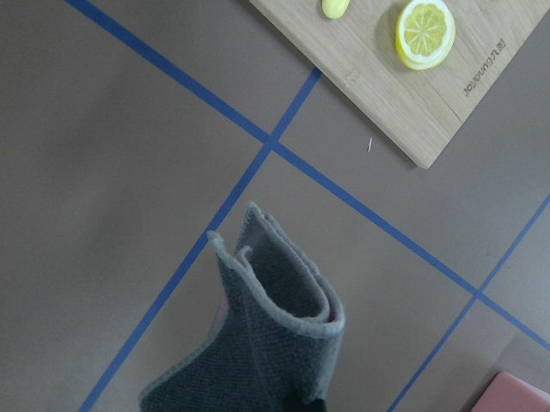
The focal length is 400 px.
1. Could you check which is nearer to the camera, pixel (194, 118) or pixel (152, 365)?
Pixel (194, 118)
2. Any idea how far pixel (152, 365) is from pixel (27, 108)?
26.9 cm
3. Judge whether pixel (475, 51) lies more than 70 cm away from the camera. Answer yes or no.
No
